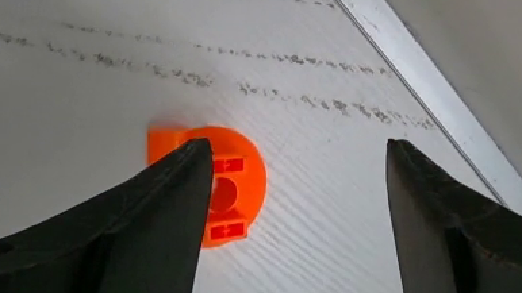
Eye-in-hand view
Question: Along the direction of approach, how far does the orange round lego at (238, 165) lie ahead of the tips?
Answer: 0.024 m more.

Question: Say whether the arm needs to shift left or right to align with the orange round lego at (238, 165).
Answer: From what I can see, left.

